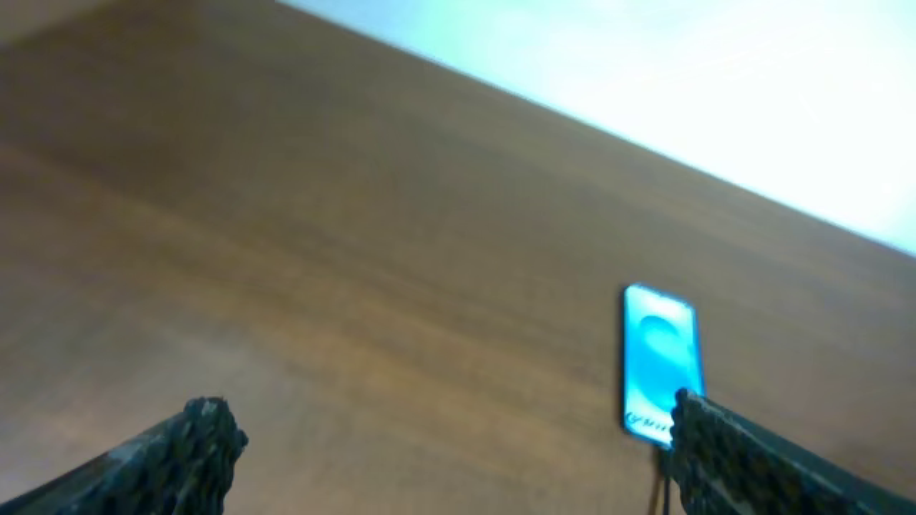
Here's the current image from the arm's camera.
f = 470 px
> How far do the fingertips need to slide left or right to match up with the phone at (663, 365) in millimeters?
For the phone at (663, 365): 182mm right.
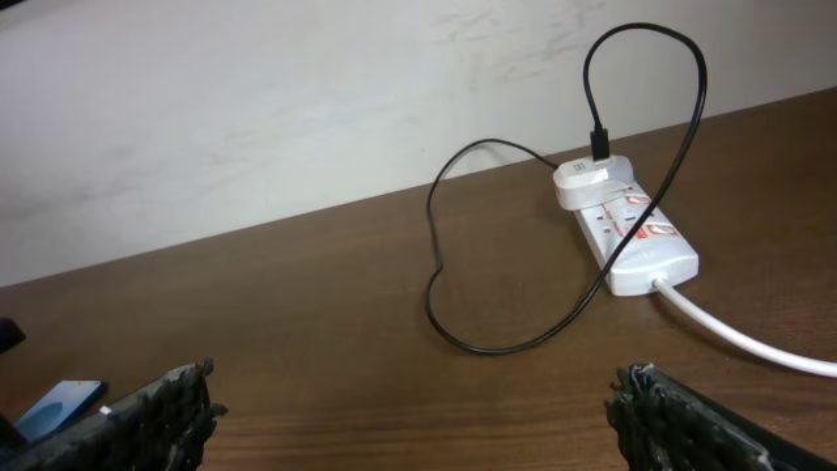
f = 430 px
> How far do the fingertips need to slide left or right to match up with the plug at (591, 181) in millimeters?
For the plug at (591, 181): 159mm right.
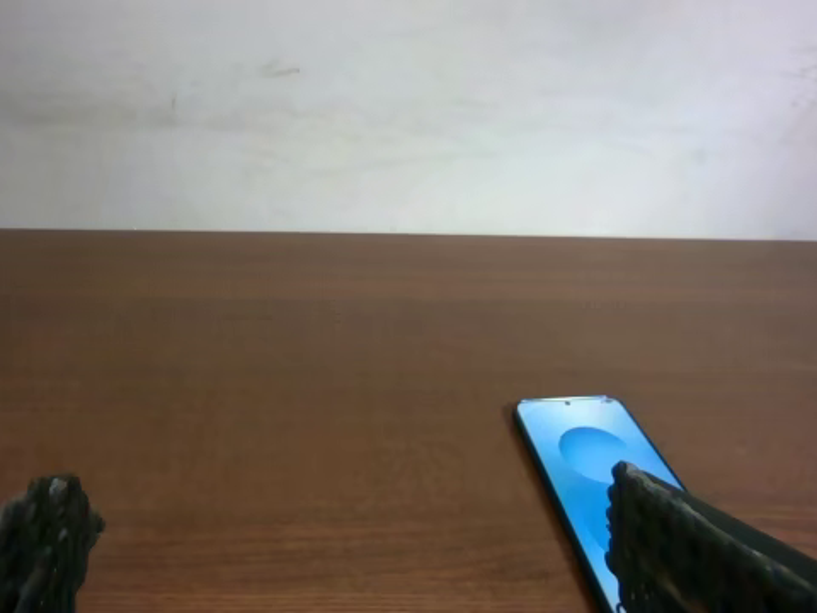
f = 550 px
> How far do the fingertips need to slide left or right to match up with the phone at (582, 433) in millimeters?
For the phone at (582, 433): 143mm right.
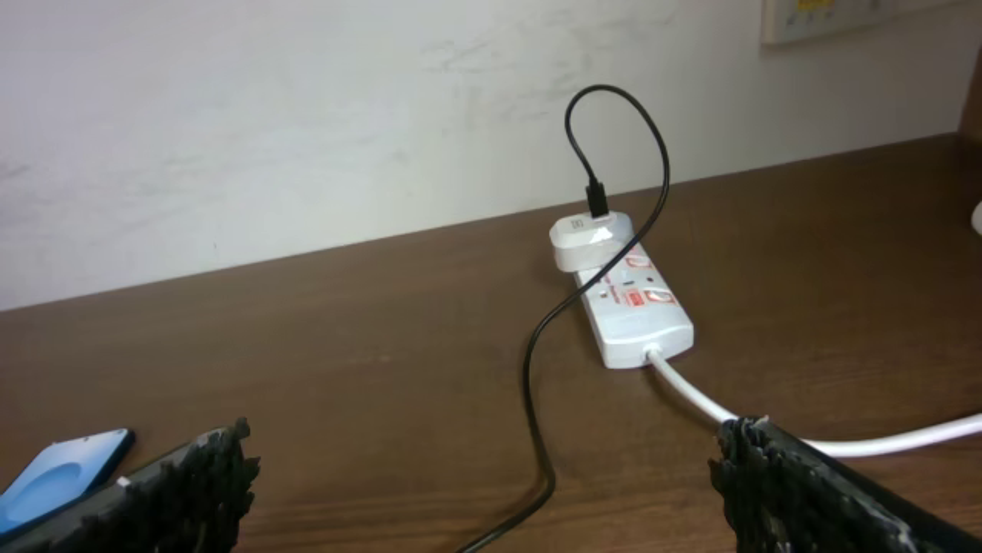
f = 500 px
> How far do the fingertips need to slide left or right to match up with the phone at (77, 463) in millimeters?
For the phone at (77, 463): 302mm left.
